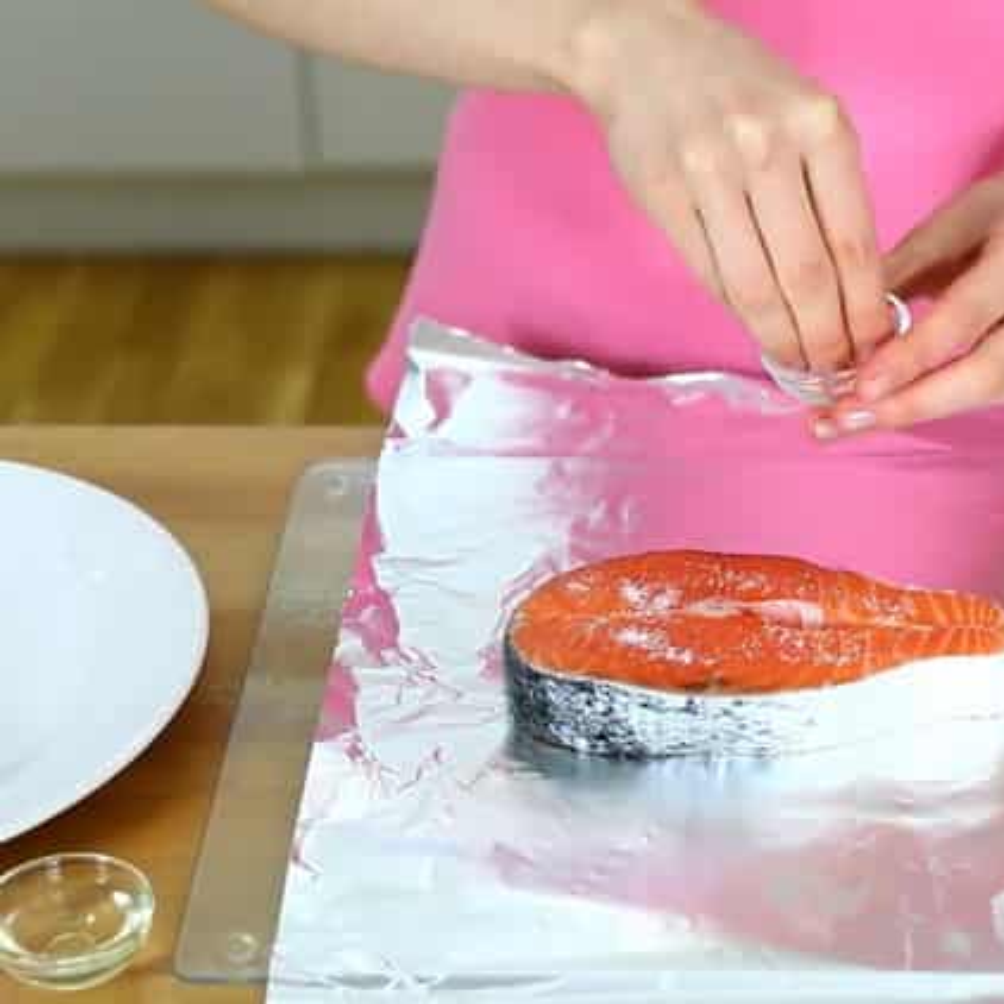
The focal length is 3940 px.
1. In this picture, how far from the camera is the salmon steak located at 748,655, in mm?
Maybe 1257 mm.
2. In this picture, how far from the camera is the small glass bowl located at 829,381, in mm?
Maybe 1270 mm.
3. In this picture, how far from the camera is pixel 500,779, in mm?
Maybe 1214 mm.
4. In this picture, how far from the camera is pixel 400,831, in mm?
Maybe 1190 mm.
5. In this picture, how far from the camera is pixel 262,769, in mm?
Maybe 1230 mm.
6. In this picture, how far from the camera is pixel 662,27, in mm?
Maybe 1208 mm.
